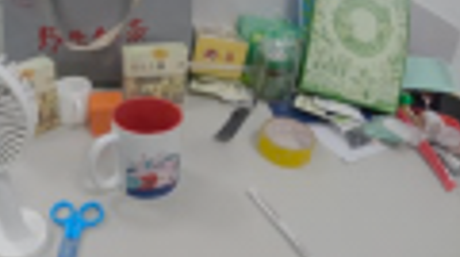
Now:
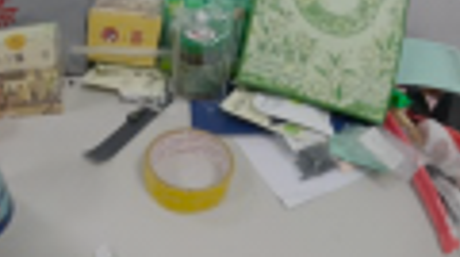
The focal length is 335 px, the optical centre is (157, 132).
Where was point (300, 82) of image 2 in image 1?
[342, 88]
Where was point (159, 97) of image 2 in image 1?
[248, 100]
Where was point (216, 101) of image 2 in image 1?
[288, 101]
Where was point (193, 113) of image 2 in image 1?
[273, 110]
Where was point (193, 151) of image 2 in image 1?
[283, 133]
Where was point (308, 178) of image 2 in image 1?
[354, 148]
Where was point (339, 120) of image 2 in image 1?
[367, 113]
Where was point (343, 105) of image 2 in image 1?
[369, 102]
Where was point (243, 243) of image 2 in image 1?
[329, 183]
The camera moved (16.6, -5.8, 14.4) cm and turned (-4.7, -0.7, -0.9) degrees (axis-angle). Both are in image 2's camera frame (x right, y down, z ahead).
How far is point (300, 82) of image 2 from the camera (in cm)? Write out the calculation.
Same point in image 1: (342, 88)
Lens distortion: too large to triangulate
Depth: about 38.1 cm
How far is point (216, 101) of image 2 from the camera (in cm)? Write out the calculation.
Same point in image 1: (288, 101)
Lens distortion: too large to triangulate
Depth: about 42.7 cm
